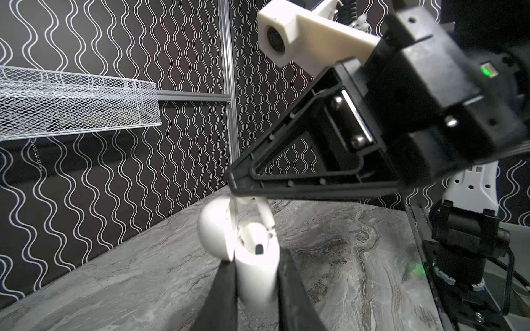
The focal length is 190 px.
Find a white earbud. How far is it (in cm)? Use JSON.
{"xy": [249, 243], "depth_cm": 8.2}
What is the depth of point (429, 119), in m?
0.069
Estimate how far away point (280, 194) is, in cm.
9.5
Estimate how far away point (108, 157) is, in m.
0.529
